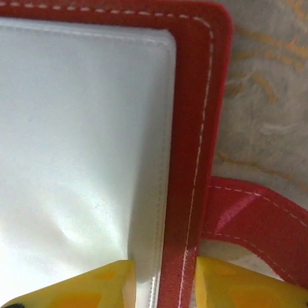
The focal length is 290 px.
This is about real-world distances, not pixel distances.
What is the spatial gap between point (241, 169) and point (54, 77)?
0.169ft

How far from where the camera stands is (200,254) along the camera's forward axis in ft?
0.30

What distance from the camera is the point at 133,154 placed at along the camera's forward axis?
0.07 m

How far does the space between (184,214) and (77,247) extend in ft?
0.12

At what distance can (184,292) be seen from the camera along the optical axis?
0.311ft

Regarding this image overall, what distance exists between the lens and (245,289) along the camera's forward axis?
0.07 meters

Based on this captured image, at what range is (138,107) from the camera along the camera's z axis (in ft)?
0.22

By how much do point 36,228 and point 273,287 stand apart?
68mm

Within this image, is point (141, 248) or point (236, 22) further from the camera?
point (141, 248)

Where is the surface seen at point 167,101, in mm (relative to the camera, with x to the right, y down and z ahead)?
(3, -11, 65)

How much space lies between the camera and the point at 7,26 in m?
0.06

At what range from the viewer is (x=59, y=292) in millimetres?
70

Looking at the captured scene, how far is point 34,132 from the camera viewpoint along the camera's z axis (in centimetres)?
7.4

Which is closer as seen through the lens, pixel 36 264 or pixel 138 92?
pixel 138 92

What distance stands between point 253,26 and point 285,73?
0.042ft

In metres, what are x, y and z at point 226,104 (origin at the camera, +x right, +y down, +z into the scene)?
(0.018, -0.012, 0.071)

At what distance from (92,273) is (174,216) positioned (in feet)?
0.09

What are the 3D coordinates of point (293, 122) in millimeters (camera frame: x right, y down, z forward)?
(34, -8, 70)

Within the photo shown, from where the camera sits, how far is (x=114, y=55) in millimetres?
62

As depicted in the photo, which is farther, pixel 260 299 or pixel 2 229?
pixel 2 229
